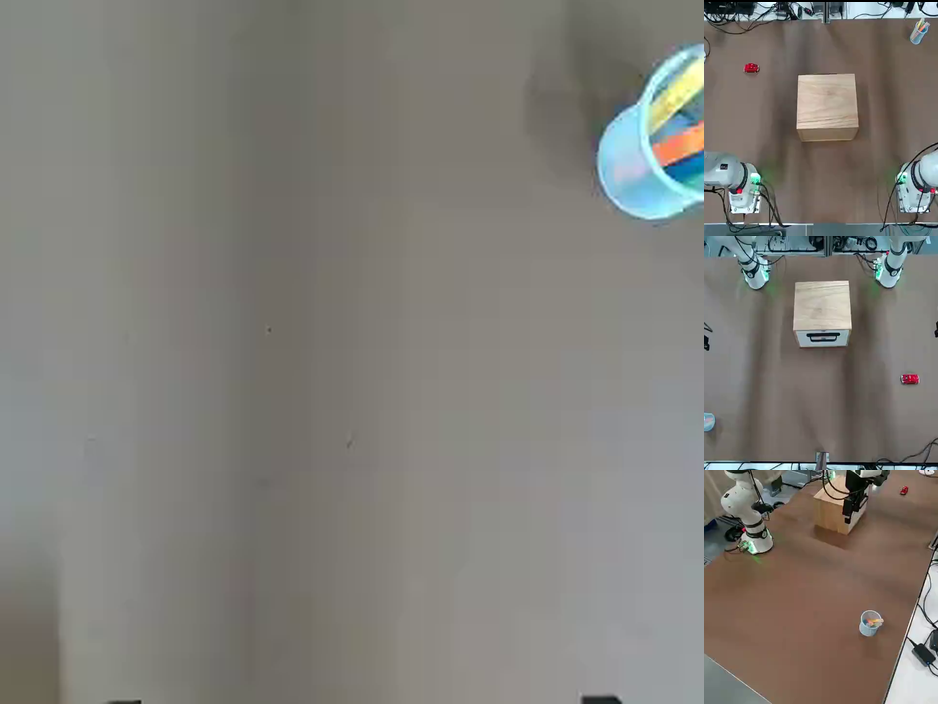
The side offset from the fingertips to the cup near [695, 136] works out to 18.6 cm right.
Along the tool axis, the cup near [695, 136] sits beyond the tool tip by 33.3 cm.
In the end effector frame, the vertical misalignment between the approach axis and the cup near [695, 136] is 21.1 cm up.
